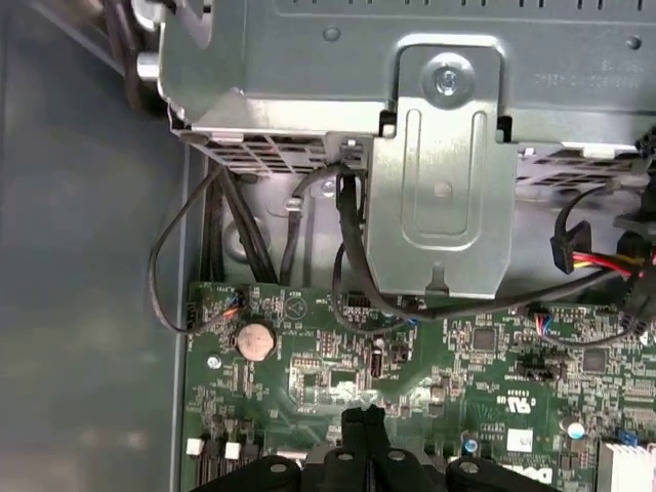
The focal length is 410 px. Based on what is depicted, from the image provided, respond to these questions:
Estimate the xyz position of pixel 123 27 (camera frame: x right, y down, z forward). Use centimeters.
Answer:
(-6.6, -7.4, 13.1)

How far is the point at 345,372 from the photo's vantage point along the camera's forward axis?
0.221 meters

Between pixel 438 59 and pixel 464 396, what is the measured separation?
0.553ft

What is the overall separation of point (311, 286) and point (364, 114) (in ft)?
0.393

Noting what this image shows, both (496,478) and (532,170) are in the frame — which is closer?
(496,478)

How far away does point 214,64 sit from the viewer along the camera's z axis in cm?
13.7

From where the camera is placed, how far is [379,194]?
0.449ft

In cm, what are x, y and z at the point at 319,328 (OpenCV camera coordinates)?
(-0.4, 4.2, 22.1)

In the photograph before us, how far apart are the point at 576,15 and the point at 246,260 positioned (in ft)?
0.615

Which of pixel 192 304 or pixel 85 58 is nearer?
pixel 85 58

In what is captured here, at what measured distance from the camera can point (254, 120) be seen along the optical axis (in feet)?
0.462

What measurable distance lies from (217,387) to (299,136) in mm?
150

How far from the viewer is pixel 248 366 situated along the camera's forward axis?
0.734ft

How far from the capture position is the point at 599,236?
224mm

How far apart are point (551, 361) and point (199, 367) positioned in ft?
0.627

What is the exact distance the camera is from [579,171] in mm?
177

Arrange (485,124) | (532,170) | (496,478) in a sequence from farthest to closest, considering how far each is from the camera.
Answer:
(532,170) > (485,124) > (496,478)

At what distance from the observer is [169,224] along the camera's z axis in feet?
0.663

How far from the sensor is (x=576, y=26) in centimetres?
13.4

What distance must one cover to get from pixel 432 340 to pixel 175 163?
163 mm

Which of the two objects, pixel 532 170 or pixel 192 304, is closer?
pixel 532 170

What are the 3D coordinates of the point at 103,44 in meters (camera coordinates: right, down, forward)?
(-0.078, -0.073, 0.141)

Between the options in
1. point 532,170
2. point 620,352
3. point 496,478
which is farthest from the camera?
point 620,352
